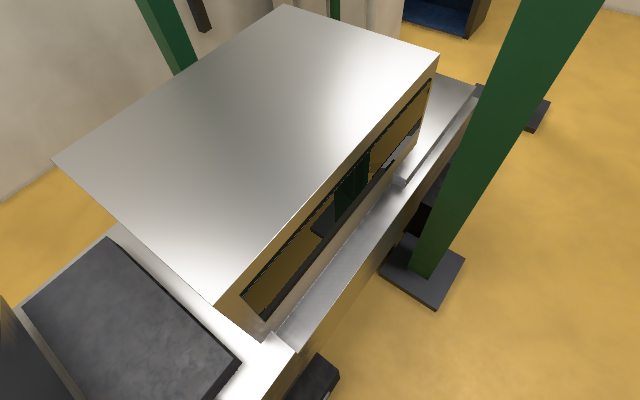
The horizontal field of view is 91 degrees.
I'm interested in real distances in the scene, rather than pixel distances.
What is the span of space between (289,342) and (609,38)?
3.91m

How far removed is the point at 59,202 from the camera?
2304mm

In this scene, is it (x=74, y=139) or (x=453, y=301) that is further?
(x=74, y=139)

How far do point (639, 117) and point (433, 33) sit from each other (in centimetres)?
182.8

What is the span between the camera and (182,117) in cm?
93.7

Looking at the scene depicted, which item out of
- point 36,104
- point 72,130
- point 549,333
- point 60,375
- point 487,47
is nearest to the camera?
point 60,375

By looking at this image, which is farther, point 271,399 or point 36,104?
point 36,104

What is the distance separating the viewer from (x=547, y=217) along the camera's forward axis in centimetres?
197.3

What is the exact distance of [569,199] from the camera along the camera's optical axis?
2033 mm

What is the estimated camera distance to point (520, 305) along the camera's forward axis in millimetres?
1698

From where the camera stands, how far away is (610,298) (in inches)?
66.39

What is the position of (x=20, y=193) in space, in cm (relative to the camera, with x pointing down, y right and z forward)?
(-4.9, -225.1, 237.7)

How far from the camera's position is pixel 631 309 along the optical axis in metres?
1.65

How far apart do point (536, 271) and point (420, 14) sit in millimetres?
2790

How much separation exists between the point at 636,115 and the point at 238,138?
3.06 meters

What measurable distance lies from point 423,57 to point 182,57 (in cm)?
139.5

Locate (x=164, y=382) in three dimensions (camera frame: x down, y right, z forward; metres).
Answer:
(0.494, -0.421, 0.857)

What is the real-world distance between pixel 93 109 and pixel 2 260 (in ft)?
4.07

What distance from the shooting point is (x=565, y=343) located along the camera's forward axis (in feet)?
5.20

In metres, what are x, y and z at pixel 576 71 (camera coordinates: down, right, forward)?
(-1.102, 2.200, 2.713)

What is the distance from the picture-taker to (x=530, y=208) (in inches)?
79.36

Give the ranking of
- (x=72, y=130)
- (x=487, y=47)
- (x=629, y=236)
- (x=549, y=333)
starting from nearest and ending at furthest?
1. (x=549, y=333)
2. (x=629, y=236)
3. (x=72, y=130)
4. (x=487, y=47)
